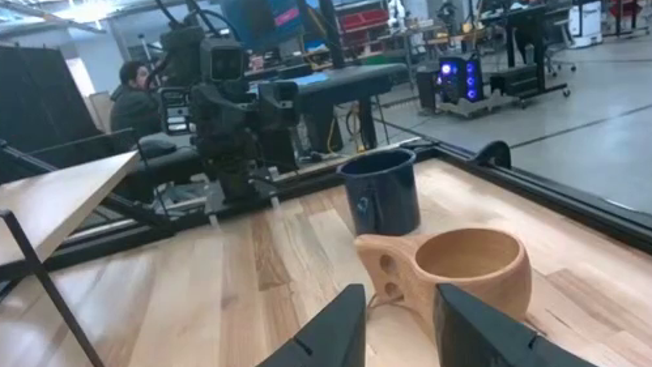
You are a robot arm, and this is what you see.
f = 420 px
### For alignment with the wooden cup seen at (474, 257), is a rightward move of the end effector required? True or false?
true

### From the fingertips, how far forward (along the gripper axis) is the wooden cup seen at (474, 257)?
9.4 in

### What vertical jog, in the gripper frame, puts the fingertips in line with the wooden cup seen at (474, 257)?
down by 3.9 in

